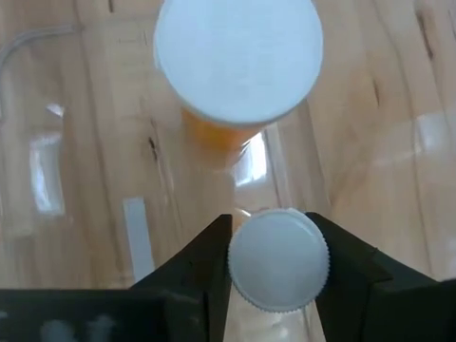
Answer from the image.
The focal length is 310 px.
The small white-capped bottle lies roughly 27 millimeters from the fingertips.
